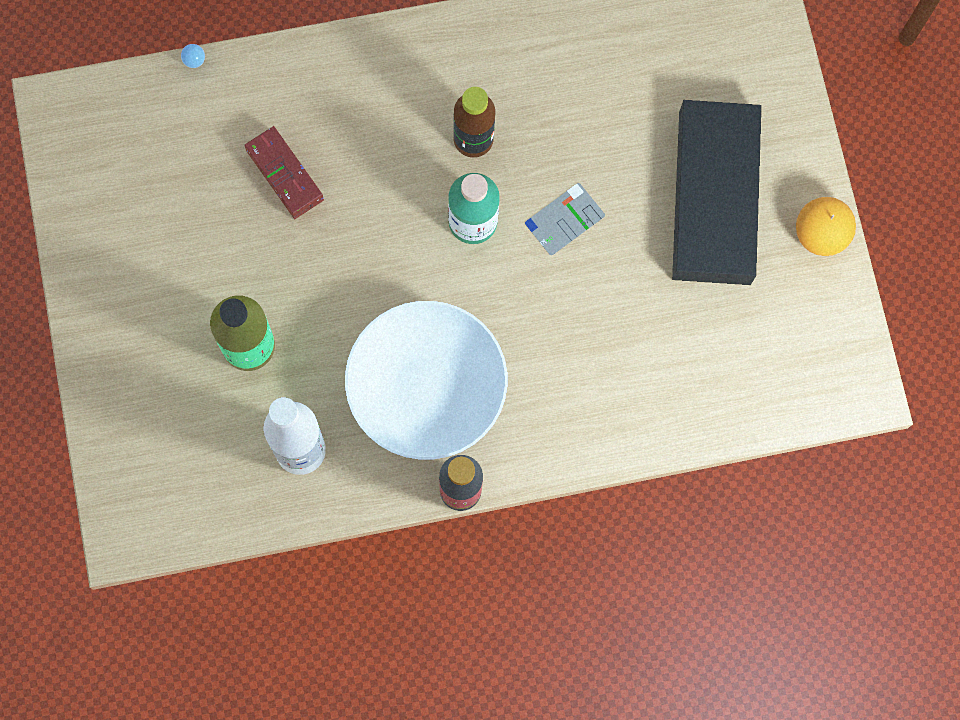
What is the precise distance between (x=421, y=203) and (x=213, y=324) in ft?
1.053

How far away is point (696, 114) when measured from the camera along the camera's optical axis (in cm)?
221.1

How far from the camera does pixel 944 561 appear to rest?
115.03 inches

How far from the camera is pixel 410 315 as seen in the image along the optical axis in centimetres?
215.3

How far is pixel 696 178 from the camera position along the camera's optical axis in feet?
7.193

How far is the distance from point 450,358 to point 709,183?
37.7 cm

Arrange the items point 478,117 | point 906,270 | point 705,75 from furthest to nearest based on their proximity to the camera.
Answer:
point 906,270
point 705,75
point 478,117

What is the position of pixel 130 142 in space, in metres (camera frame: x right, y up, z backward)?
(-0.431, 0.268, -2.236)

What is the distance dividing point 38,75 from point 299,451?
622 mm

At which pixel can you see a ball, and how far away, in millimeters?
(192, 56), 2233 millimeters

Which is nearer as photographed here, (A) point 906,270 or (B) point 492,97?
(B) point 492,97

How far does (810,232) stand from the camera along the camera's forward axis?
2168mm

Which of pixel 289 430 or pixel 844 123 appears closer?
pixel 289 430

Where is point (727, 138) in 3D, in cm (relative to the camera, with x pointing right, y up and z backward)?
(30.1, 26.9, -220.5)

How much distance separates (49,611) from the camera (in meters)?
2.880

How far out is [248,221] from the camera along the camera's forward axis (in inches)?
87.25

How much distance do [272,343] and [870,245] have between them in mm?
1275

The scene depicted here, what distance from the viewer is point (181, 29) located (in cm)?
310.6
